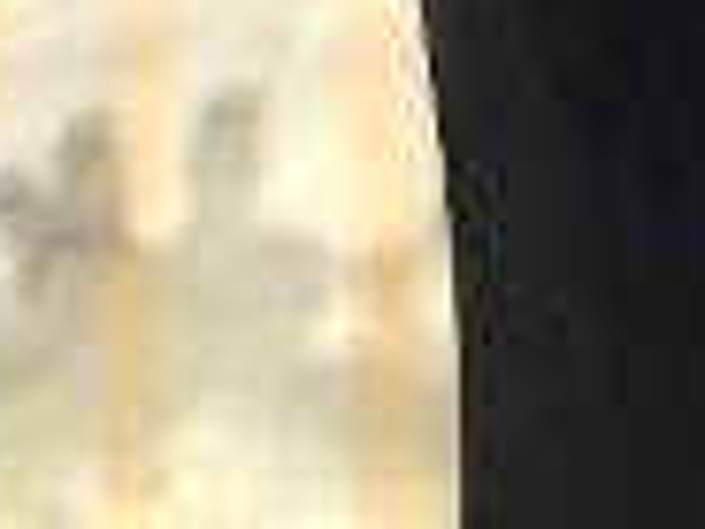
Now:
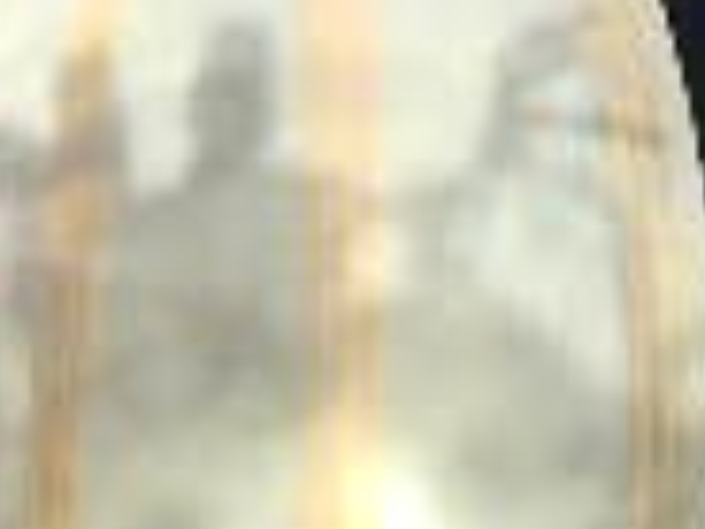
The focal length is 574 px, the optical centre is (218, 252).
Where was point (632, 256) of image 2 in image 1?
[373, 156]
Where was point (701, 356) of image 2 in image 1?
[437, 232]
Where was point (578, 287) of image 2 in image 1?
[326, 181]
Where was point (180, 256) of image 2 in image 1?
[32, 177]
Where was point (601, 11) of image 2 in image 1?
out of view
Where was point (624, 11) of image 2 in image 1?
out of view
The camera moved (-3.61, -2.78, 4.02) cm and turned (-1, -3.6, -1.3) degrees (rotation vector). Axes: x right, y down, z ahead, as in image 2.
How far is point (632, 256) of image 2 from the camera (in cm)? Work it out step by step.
Same point in image 1: (373, 156)
Lens distortion: too large to triangulate
Estimated depth ~ 10.5 cm
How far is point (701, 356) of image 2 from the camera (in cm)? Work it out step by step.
Same point in image 1: (437, 232)
Lens distortion: too large to triangulate
Estimated depth ~ 9.6 cm
